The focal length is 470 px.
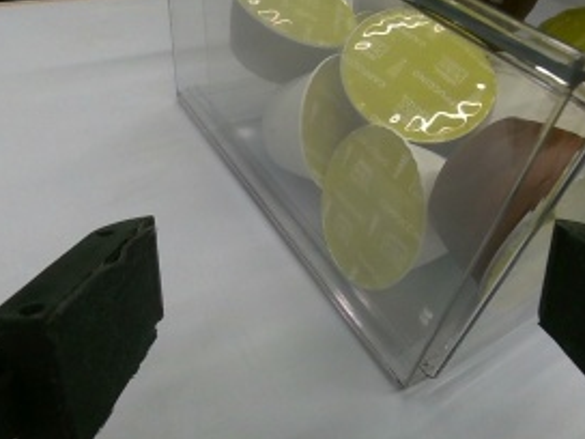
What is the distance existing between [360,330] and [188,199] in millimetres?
93

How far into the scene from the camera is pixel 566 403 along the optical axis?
152 mm

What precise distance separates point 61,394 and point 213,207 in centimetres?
13.8

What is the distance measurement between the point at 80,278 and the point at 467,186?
0.081 metres

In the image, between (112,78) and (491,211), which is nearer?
(491,211)

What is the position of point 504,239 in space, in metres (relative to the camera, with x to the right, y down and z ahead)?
(0.042, 0.004, 0.092)

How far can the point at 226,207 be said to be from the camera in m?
0.201

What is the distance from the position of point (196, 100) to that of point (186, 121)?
14 mm

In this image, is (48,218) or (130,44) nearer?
(48,218)

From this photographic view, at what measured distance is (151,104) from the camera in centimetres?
25.1

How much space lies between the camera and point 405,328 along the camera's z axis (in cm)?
14.4

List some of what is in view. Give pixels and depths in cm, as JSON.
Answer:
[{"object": "box", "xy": [280, 216], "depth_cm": 19.3}]

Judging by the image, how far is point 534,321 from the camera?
17.4 centimetres

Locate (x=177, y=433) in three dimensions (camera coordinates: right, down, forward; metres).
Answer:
(-0.033, 0.062, 0.136)

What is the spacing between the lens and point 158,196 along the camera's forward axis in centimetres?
20.2

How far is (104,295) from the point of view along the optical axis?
0.075m

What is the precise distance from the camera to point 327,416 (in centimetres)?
14.3

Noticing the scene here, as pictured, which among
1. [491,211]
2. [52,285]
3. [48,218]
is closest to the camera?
[52,285]
